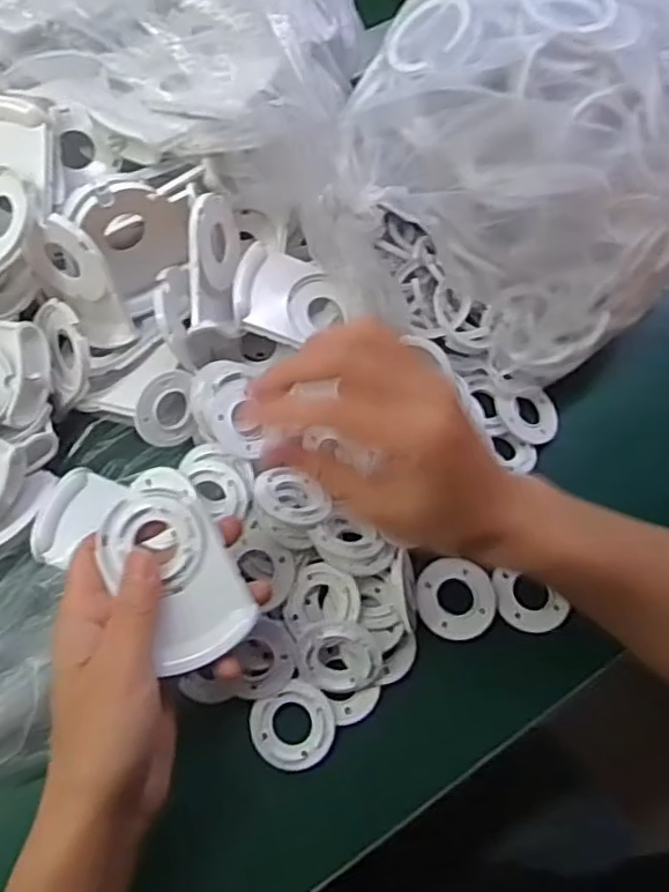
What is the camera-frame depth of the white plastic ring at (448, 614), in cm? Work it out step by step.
Edges: (455, 558), (455, 641)
Real span parallel to the image plane ≈ 4.7 cm
Apparent span = 641 - 558 = 83 px
Focal length ≈ 690 px
Distance from the camera = focal length × real span / apparent span = 690 × 4.7 / 83 = 39.1 cm
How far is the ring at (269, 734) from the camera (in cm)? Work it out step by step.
Edges: (293, 679), (292, 771)
Real span parallel to the image plane ≈ 4.8 cm
Apparent span = √((293 - 292)² + (771 - 679)²) = 92 px
Distance from the camera = focal length × real span / apparent span = 690 × 4.8 / 92 = 36.0 cm
